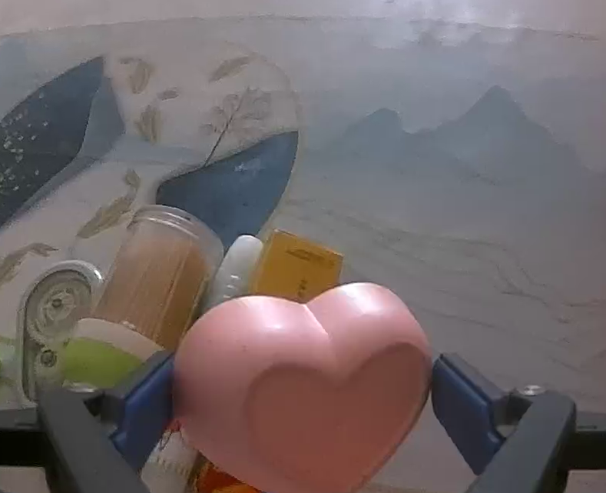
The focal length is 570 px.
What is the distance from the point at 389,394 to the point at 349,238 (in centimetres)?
14.4

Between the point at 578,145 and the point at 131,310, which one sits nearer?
the point at 131,310

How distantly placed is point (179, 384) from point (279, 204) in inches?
6.66

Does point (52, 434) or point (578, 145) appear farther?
point (578, 145)

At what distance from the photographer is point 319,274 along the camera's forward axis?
0.719ft

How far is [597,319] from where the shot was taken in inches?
8.61

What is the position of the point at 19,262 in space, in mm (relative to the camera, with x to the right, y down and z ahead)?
(-158, 10, 293)

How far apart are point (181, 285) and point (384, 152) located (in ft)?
0.42

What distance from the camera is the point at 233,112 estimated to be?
1.087 ft

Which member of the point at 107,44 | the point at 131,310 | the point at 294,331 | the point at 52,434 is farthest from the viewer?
the point at 107,44

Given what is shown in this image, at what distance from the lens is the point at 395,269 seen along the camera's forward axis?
0.823 feet

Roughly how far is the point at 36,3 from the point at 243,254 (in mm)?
417

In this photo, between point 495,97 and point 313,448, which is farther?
point 495,97

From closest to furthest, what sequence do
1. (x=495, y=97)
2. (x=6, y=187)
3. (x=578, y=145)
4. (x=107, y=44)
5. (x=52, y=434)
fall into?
(x=52, y=434) < (x=578, y=145) < (x=495, y=97) < (x=6, y=187) < (x=107, y=44)

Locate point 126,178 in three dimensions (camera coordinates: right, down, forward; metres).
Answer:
(-0.100, -0.038, 0.314)

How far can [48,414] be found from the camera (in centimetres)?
8.3

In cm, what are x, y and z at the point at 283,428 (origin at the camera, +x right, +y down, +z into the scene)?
(-0.4, 3.9, 11.9)

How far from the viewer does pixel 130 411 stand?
0.329 feet

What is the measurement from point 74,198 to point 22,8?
31.2cm

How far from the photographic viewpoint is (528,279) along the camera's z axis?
23.6 cm

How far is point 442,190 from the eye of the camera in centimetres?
27.2

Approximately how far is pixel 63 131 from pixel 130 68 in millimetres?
68

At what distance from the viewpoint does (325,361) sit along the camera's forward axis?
0.12 m
